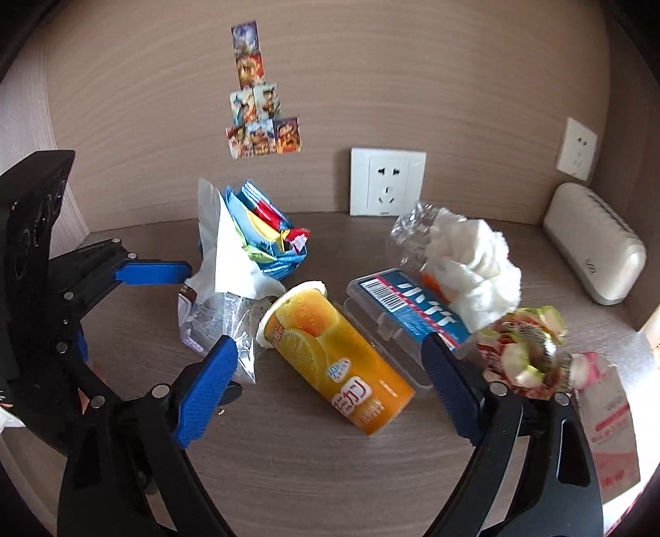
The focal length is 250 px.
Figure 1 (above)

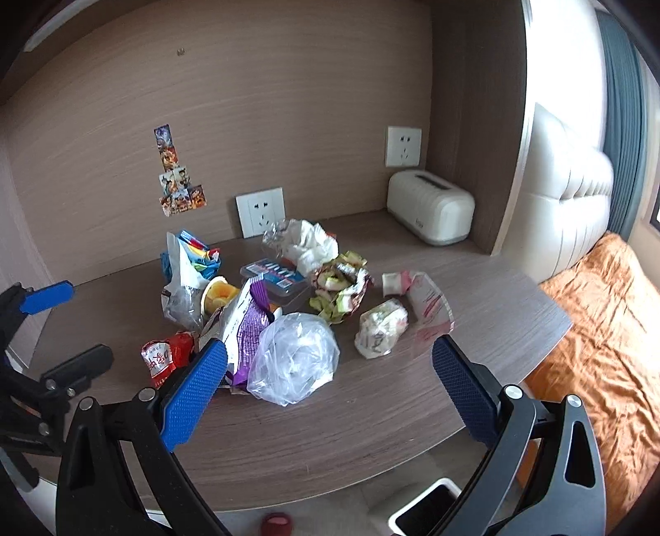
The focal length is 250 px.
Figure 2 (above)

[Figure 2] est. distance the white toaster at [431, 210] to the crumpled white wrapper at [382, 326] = 24.7 cm.
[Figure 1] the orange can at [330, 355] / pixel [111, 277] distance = 15.1 cm.
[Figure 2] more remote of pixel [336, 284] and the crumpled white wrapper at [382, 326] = Pixel [336, 284].
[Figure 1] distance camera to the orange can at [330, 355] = 12.5 cm.
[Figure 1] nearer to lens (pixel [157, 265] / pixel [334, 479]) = Pixel [334, 479].
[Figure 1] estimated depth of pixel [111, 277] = 12.3 cm.
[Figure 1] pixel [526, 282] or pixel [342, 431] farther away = Pixel [526, 282].
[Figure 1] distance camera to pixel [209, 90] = 20.1 cm.
